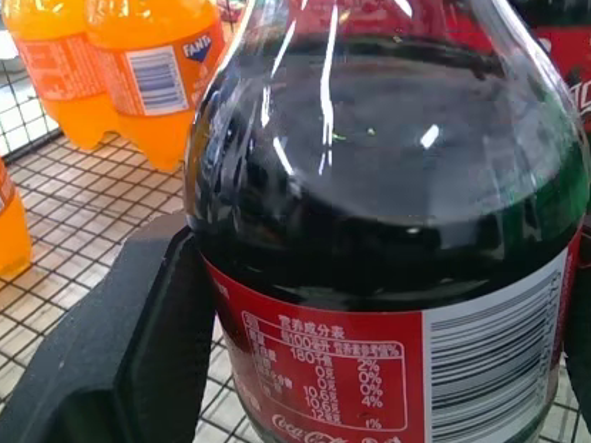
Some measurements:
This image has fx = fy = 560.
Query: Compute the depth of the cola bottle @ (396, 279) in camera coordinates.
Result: 6.2 cm
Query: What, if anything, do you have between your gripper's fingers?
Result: A bottle of dark cola with a red label is between my gripper's black fingers.
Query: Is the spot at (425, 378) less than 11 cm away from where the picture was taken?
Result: Yep
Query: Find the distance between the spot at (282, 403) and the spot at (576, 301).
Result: 4.6 cm
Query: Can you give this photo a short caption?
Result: Bottled soft drinks on a wire rack
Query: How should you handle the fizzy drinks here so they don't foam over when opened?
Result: Move them gently, without shaking.
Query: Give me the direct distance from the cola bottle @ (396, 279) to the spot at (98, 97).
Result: 28.1 cm
